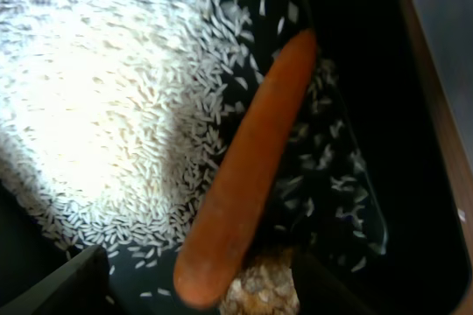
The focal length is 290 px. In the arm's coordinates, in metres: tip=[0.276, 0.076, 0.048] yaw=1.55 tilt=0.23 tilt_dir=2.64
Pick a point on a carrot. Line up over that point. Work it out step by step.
Carrot: at (219, 239)
Spot straight below the gripper: (188, 196)
Error right in the image ≈ 0.013 m
Error up in the image ≈ -0.011 m
Image right, in the arm's axes = (cos(yaw), sin(yaw)) = (cos(1.55), sin(1.55)) = (0.021, 1.000)
Image up, in the arm's axes = (-sin(yaw), cos(yaw)) = (-1.000, 0.021)
Move = error right × image right + error up × image up = 0.013 × (0.021, 1.000) + (-0.011) × (-1.000, 0.021) = (0.011, 0.013) m
Target = tip + move = (0.276, 0.076) + (0.011, 0.013) = (0.287, 0.089) m
Length of the move = √(0.011² + 0.013²) = 0.017 m
Lined up to begin with (within 0.02 m)? 0.017 < 0.02, so yes
